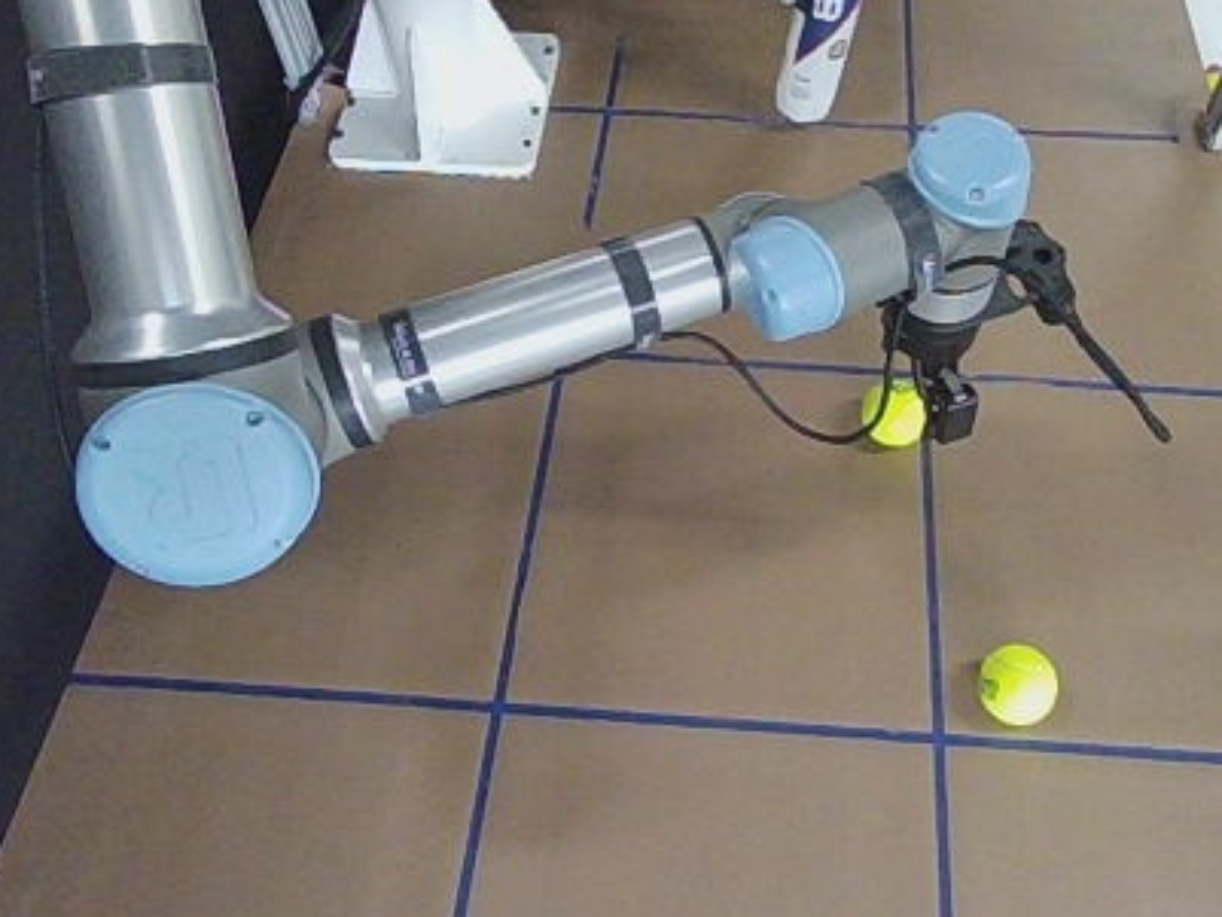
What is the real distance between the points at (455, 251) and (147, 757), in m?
0.631
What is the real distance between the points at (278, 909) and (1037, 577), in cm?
73.7
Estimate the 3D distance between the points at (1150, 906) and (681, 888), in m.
0.386
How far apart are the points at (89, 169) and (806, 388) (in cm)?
78.4
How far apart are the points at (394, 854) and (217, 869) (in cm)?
14.6
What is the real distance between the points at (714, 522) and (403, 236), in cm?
53.9
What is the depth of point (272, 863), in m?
0.946
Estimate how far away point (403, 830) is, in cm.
95.9
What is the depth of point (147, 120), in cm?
57.0
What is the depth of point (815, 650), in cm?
105.3
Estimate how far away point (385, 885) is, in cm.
93.5
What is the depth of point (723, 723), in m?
1.014
